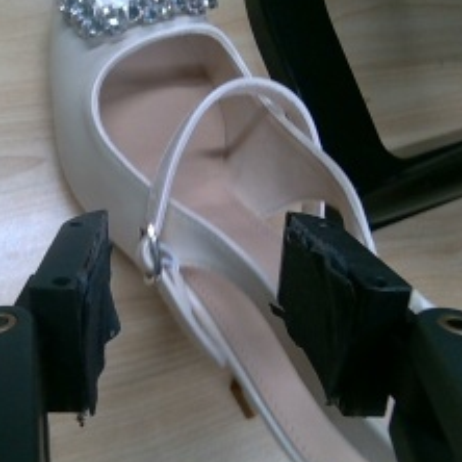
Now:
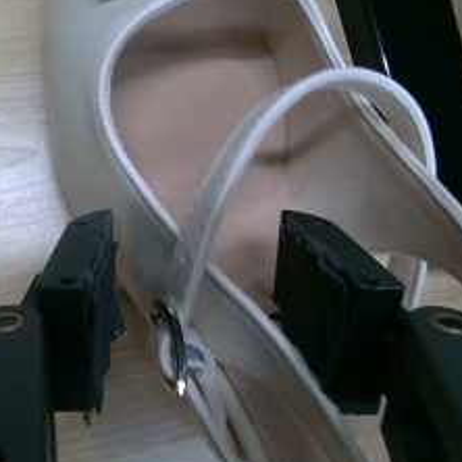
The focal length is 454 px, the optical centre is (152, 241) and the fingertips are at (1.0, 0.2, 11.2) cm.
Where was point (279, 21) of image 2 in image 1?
[212, 59]
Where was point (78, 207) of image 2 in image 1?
[81, 197]
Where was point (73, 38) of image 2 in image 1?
[69, 77]
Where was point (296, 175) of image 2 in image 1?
[235, 164]
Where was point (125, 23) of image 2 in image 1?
[106, 62]
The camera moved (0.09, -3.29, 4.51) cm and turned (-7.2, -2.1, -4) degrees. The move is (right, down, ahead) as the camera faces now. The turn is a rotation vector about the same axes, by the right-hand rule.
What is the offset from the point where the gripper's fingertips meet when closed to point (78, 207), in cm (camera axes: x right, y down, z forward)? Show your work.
Same point in image 1: (81, 197)
Lens distortion: small
With the camera's turn undone = (81, 197) rotated by (7.2, 2.1, 4) degrees = (102, 134)
Parallax in y = 134 - 207 = -73 px
Pixels from centre = 134 - 241 = -107 px
Depth = (focal length * move down - pixels from centre * move ahead) / parallax = (454 * (-3.29) - (-107) * 4.51) / (-73) = (-1493.66 - (-482.57)) / (-73) = -1011.09 / (-73) = 13.9 cm
Right of the camera = (x - centre x) * depth / focal length = (78 - 152) * 13.9 / 454 = -2.3 cm
Down from the camera = (y - centre y) * depth / focal length = (207 - 241) * 13.9 / 454 = -1.0 cm
Offset = (right, down, depth) - fingertips = (-2.3, -1.0, 13.9) - (1.0, 0.2, 11.2) = (-3.3, -1.2, 2.7) cm
If I closed now, would that point be between the fingertips? no
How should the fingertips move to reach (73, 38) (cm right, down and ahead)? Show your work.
Same point in image 1: (69, 77)
Lens distortion: small
With the camera's turn undone = (69, 77) rotated by (7.2, 2.1, 4) degrees = (96, 5)
Parallax in y = 5 - 38 = -33 px
Pixels from centre = 5 - 241 = -236 px
Depth = (focal length * move down - pixels from centre * move ahead) / parallax = (454 * (-3.29) - (-236) * 4.51) / (-33) = (-1493.66 - (-1064.36)) / (-33) = -429.3 / (-33) = 13.0 cm
Right of the camera = (x - centre x) * depth / focal length = (73 - 152) * 13.0 / 454 = -2.3 cm
Down from the camera = (y - centre y) * depth / focal length = (38 - 241) * 13.0 / 454 = -5.8 cm
Offset = (right, down, depth) - fingertips = (-2.3, -5.8, 13.0) - (1.0, 0.2, 11.2) = (-3.3, -6.0, 1.8) cm
If I closed now, would that point be between the fingertips? no
